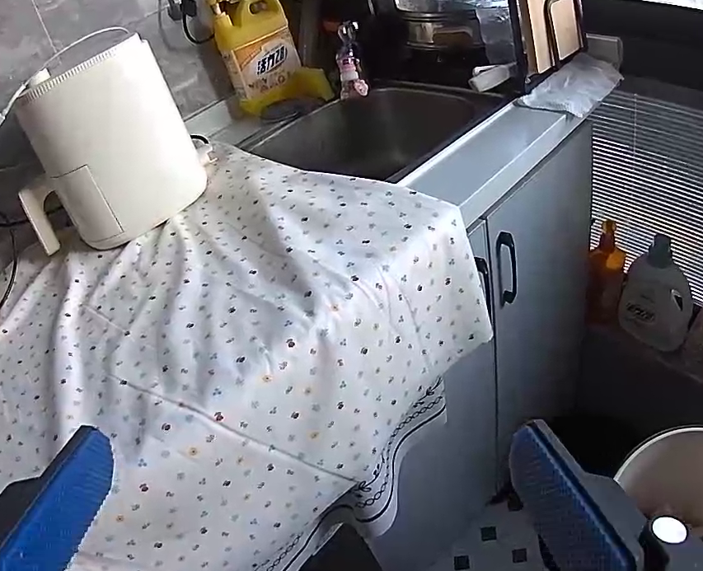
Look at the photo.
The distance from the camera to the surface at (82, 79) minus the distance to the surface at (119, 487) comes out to 0.15 m.
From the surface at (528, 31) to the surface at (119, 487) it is 0.73 m.
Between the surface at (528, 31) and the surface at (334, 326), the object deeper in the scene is the surface at (528, 31).
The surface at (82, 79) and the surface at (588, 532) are 0.64 m apart.
